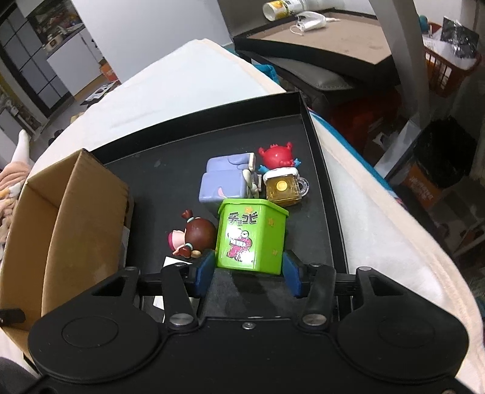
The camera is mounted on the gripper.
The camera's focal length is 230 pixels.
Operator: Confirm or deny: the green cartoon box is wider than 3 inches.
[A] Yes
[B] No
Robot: B
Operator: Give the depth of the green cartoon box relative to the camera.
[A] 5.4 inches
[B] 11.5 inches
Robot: A
